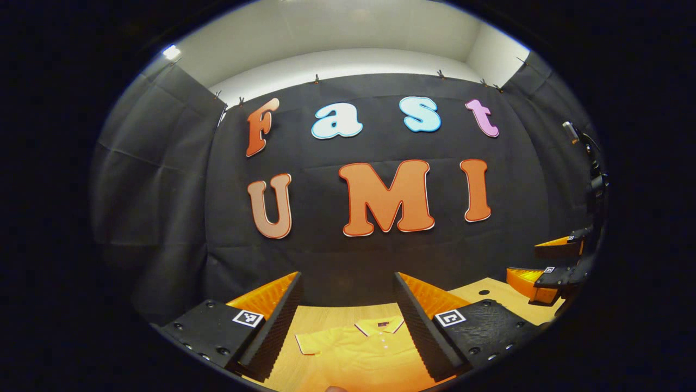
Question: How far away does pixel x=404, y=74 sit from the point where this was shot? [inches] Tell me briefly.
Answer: From the viewpoint of this photo, pixel x=404, y=74 is 31.8in away.

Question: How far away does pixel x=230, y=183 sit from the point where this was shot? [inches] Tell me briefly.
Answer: From the viewpoint of this photo, pixel x=230, y=183 is 31.7in away.

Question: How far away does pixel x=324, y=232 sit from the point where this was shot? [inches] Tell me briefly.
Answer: From the viewpoint of this photo, pixel x=324, y=232 is 27.7in away.

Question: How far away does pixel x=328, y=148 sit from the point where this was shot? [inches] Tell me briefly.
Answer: From the viewpoint of this photo, pixel x=328, y=148 is 30.0in away.

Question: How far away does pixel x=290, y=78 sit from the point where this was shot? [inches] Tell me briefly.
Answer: From the viewpoint of this photo, pixel x=290, y=78 is 43.5in away.

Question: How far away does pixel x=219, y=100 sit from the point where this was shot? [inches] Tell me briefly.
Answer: From the viewpoint of this photo, pixel x=219, y=100 is 40.0in away.

